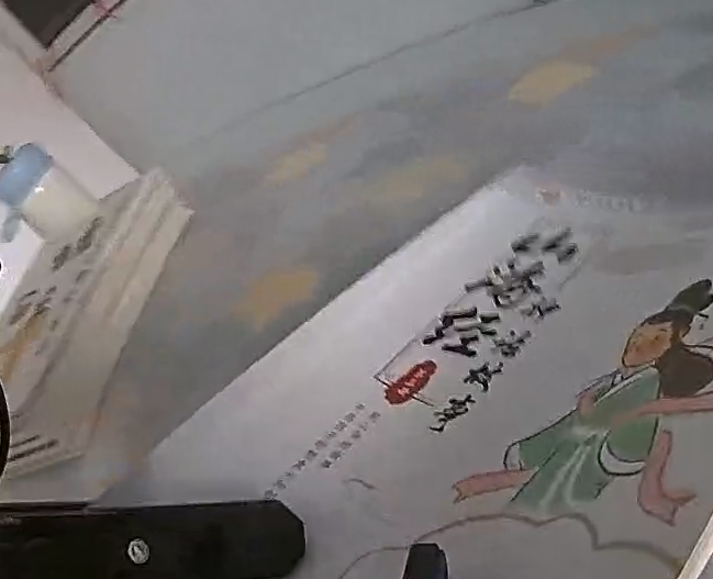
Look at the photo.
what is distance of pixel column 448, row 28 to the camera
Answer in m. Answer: 0.479 metres
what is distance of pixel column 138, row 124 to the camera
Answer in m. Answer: 0.680 metres
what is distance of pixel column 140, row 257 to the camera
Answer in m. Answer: 0.471 metres
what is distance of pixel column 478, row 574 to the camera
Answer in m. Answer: 0.119 metres
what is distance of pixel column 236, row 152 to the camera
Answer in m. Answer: 0.567 metres
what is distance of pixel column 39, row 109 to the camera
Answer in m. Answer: 1.721 metres
